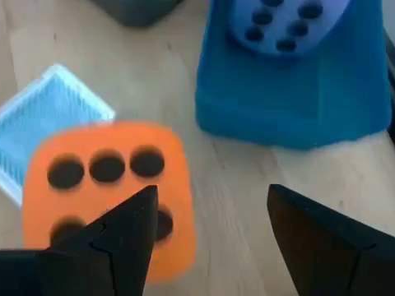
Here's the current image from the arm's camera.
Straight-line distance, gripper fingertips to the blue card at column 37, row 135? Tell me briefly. The gap is 145 mm.
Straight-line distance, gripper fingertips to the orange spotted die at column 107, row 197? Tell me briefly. The gap is 48 mm.
